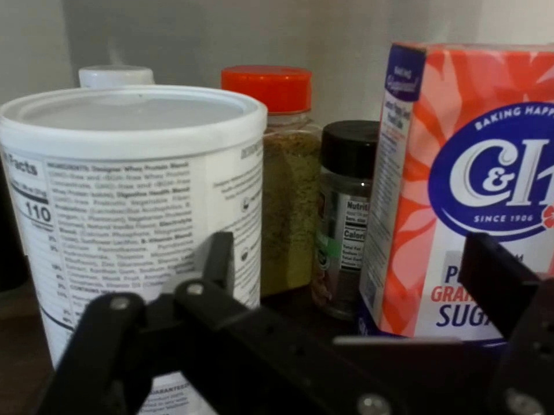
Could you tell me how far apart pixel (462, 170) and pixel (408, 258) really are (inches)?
1.8 in.

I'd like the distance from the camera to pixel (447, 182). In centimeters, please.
18.1 cm.

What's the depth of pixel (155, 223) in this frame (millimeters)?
138 mm.

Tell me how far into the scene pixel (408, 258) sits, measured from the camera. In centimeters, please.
19.6 cm.

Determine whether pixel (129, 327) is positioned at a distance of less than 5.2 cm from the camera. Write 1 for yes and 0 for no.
0

